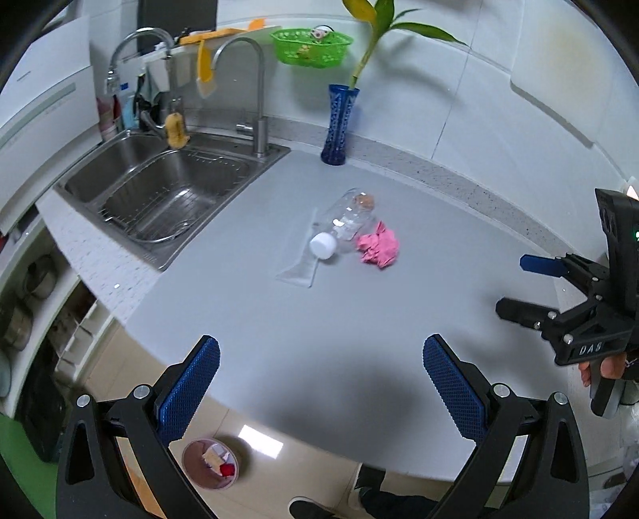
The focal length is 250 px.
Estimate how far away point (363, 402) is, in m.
0.230
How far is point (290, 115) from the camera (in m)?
0.514
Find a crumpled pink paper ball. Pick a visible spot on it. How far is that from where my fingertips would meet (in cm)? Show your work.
Where the fingertips would meet: at (321, 334), depth: about 13.1 cm
Crumpled pink paper ball: at (380, 246), depth: about 32.3 cm
Ahead = object depth - fingertip depth = 32.3 - 13.1 = 19.2 cm
Right of the fingertips: about 7.8 cm
Down from the fingertips: about -6.7 cm
Total distance = sqrt(ahead^2 + right^2 + down^2) = sqrt(19.2^2 + 7.8^2 + (-6.7)^2) = 21.8 cm
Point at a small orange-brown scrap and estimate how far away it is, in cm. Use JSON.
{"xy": [364, 198], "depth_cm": 41.9}
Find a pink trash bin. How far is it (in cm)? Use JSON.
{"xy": [210, 463], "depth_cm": 67.3}
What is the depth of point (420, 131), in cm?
42.9
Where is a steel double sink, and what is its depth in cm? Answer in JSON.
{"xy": [159, 187], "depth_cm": 53.3}
